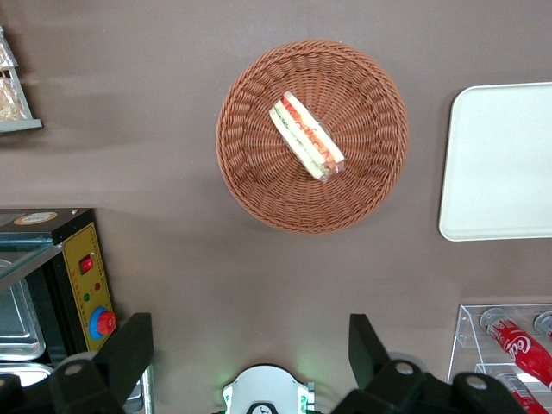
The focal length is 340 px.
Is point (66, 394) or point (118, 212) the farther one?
point (118, 212)

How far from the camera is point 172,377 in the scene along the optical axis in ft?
2.42

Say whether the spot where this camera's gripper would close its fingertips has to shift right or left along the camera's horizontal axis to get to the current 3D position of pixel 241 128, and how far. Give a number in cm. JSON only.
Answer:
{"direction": "left", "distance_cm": 4.8}

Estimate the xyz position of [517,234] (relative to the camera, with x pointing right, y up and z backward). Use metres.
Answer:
(0.436, -0.041, -0.605)

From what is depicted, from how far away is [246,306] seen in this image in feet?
2.21

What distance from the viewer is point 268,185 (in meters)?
0.58

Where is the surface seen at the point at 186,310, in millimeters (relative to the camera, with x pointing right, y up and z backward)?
(-187, -203, -681)

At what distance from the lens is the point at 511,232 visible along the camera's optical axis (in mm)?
605

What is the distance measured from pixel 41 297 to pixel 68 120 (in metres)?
0.29

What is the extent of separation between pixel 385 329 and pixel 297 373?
8.37 inches

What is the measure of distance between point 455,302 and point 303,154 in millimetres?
453

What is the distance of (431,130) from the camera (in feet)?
1.82

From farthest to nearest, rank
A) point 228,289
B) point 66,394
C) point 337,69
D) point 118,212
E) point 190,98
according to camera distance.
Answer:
1. point 228,289
2. point 118,212
3. point 190,98
4. point 337,69
5. point 66,394

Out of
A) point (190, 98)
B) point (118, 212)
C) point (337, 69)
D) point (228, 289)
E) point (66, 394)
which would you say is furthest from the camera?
point (228, 289)

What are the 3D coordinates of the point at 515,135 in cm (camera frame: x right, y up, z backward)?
(39.4, 12.6, -55.2)

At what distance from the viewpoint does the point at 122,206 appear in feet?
2.01

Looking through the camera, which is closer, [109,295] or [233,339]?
[109,295]

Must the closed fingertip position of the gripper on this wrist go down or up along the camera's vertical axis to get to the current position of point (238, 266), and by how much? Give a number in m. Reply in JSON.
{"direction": "down", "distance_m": 0.055}

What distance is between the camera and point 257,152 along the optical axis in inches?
22.00

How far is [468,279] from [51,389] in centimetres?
70.2

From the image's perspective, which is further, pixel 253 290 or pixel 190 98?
pixel 253 290

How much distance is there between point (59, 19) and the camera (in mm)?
516

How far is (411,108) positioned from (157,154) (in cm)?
43.5

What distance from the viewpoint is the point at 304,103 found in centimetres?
52.9

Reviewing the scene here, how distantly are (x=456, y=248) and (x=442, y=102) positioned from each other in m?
0.27

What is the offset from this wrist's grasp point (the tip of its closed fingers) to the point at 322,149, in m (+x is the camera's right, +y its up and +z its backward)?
(0.071, 0.136, -0.290)

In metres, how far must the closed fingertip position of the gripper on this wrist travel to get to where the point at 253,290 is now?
0.51
